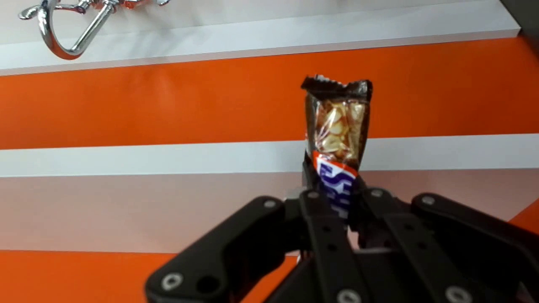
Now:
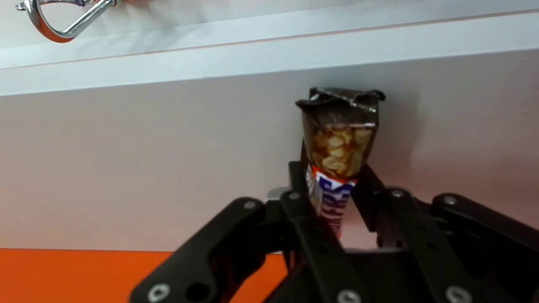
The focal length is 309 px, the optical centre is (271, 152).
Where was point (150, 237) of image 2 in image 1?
[174, 246]
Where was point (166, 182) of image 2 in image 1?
[194, 218]
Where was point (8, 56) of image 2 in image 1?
[6, 54]
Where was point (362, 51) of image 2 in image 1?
hidden
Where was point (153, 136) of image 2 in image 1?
[190, 196]
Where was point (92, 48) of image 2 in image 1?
[91, 49]
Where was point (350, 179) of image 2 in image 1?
moved
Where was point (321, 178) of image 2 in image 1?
moved
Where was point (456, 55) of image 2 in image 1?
[393, 168]
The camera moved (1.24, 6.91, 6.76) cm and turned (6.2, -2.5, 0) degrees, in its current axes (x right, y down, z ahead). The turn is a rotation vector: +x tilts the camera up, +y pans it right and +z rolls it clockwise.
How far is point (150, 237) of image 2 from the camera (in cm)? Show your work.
Same point in image 1: (174, 246)
Lens distortion: small
Corrected for the turn = (174, 246) rotated by (-6.2, 2.5, 0) degrees = (185, 282)
Disparity in y = 282 − 237 = 45 px
Pixels from centre = 282 − 152 = 130 px
Depth = (focal length × move down − pixels from centre × move ahead) / disparity = (309 × 6.91 − 130 × 6.76) / 45 = (2135.19 − 878.8) / 45 = 1256.39 / 45 = 27.9 cm
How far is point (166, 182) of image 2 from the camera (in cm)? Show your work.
Same point in image 1: (194, 218)
Lens distortion: small
Corrected for the turn = (194, 218) rotated by (-6.2, 2.5, 0) degrees = (206, 253)
Disparity in y = 253 − 182 = 71 px
Pixels from centre = 253 − 152 = 101 px
Depth = (focal length × move down − pixels from centre × move ahead) / disparity = (309 × 6.91 − 101 × 6.76) / 71 = (2135.19 − 682.76) / 71 = 1452.43 / 71 = 20.5 cm
